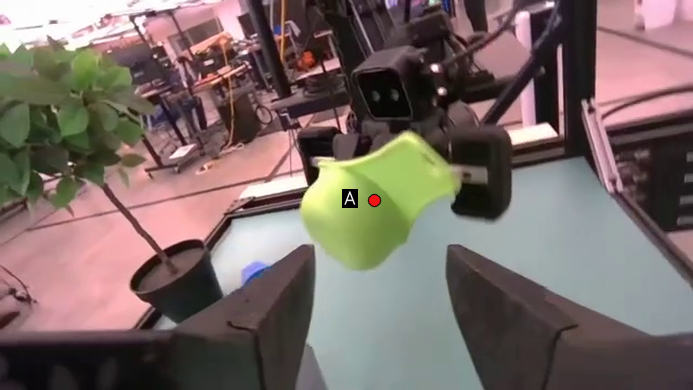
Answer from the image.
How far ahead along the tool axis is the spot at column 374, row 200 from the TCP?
3.6 cm
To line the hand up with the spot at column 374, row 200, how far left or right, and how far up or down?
0.0 cm to the left / 0.6 cm up
